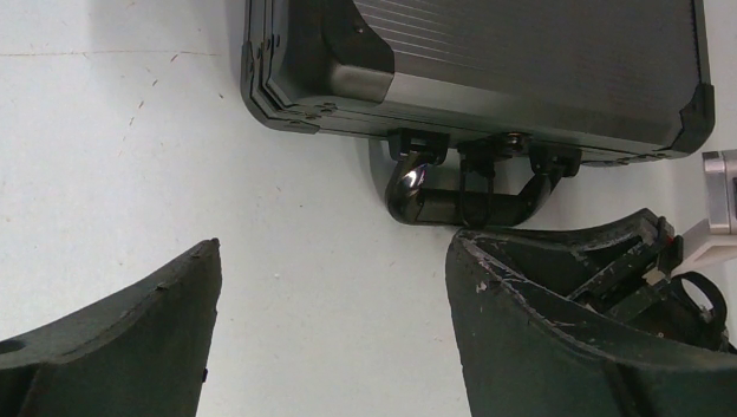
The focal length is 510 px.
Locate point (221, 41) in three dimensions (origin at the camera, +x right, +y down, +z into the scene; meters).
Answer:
(-0.091, -0.103, 0.304)

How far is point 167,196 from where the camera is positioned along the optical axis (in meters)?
0.283

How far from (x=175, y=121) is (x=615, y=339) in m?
0.266

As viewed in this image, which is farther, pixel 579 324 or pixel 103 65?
pixel 103 65

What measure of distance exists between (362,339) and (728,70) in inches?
21.17

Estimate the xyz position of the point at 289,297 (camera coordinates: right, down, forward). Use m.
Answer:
(-0.049, 0.055, 0.316)

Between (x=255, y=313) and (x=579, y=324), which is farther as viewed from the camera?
(x=255, y=313)

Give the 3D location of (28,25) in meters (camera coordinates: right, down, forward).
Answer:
(-0.180, -0.097, 0.252)

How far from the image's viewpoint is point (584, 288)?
0.313 m

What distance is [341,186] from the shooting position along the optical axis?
0.339 meters

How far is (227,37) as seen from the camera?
30.6 centimetres

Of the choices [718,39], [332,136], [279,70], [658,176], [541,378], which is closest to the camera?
[541,378]

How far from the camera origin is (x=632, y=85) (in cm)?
33.9

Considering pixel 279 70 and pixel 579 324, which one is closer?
pixel 579 324

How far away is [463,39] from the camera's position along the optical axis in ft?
0.883

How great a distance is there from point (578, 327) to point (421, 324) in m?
0.285

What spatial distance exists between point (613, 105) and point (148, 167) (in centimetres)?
28.6

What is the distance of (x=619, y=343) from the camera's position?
0.076 m

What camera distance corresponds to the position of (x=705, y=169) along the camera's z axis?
11.04 inches

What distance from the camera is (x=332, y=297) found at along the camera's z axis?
13.01 inches

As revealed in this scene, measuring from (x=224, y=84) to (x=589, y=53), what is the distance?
227mm

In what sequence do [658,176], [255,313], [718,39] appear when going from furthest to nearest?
1. [718,39]
2. [658,176]
3. [255,313]

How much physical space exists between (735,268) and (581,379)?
615mm
